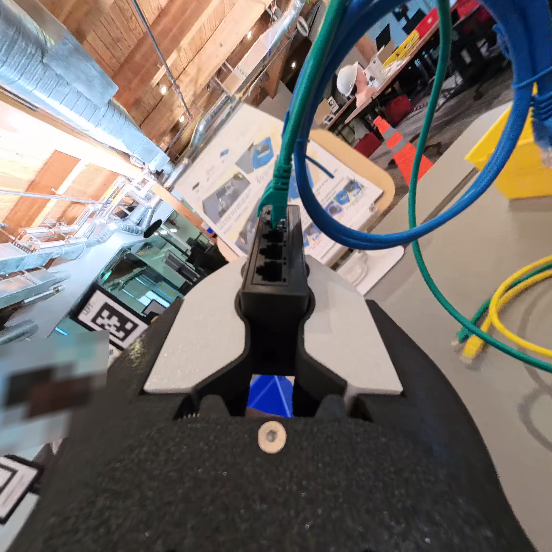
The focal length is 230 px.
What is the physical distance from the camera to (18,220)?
11.068ft

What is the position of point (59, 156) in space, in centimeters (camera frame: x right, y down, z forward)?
(-305.0, -168.6, 326.0)

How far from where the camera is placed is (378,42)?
358.9 centimetres

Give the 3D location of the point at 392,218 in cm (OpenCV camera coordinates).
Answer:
(31.3, -15.5, 62.5)

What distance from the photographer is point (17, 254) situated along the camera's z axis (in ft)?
10.40

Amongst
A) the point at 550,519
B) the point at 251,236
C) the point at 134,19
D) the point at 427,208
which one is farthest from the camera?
the point at 134,19

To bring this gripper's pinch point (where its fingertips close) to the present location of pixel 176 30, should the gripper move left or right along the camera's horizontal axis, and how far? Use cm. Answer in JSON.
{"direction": "left", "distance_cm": 133.9}

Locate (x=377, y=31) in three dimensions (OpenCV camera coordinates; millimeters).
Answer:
(1969, -4771, 4513)

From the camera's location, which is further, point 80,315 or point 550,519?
point 80,315

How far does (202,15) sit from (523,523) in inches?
194.25

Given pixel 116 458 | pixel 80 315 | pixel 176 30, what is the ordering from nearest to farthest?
pixel 116 458, pixel 80 315, pixel 176 30

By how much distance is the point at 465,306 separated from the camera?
0.31m

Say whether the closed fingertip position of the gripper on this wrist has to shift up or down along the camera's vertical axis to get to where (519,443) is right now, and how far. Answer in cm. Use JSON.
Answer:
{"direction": "down", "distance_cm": 15.4}

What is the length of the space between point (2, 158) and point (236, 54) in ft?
15.15

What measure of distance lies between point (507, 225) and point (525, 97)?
0.33 m

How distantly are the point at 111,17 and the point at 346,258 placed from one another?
402.7 centimetres

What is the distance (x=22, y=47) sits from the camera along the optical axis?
141.7 cm

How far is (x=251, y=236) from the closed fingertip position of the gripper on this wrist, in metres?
0.37

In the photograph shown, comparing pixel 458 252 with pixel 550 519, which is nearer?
pixel 550 519

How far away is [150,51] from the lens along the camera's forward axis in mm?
3145

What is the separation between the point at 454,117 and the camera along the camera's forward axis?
2.42m

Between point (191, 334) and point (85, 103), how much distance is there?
2980 mm

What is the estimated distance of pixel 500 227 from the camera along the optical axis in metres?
0.35

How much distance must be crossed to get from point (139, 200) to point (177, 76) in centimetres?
238.3

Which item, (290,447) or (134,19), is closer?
(290,447)

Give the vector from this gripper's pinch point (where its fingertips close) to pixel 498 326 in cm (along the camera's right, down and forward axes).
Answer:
(23.5, 6.3, 10.0)

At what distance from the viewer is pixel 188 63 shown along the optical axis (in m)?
4.24
